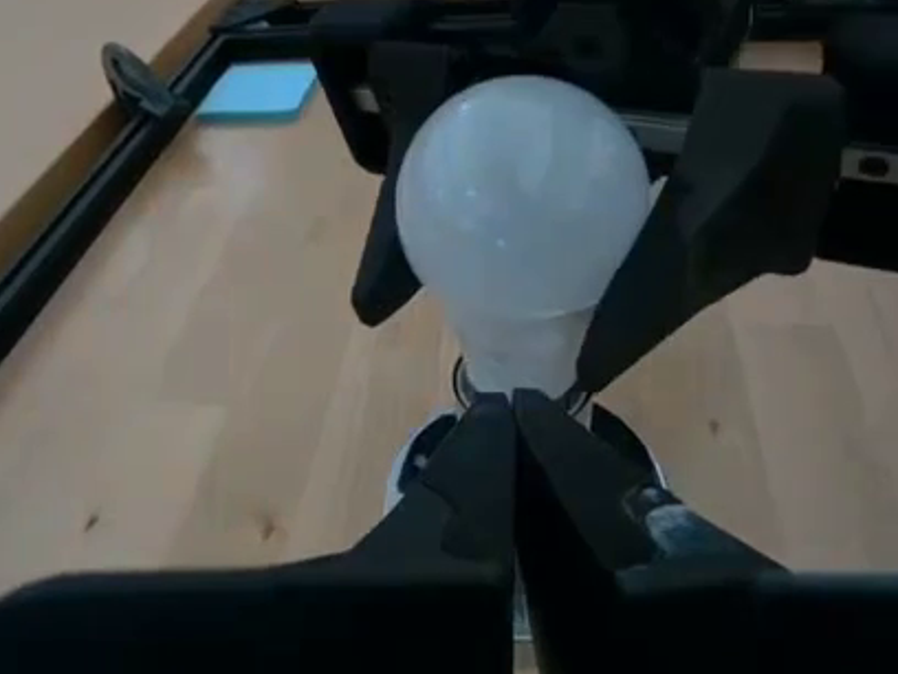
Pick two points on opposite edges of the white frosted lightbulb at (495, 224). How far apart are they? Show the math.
Physical size ≈ 5.1 cm
Endpoints: (396, 181), (612, 276)
Size in pixels = √((612 - 396)² + (276 - 181)²) = 236 px
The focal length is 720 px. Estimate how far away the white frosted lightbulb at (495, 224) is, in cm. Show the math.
Distance from the camera = focal length × physical size / size in pixels = 720 × 5.1 / 236 = 15.6 cm
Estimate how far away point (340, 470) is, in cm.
27.8
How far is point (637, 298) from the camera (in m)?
0.155
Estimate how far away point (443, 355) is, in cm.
31.8
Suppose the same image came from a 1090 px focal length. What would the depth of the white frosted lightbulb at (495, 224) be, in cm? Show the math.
Distance from the camera = focal length × physical size / size in pixels = 1090 × 5.1 / 236 = 23.6 cm
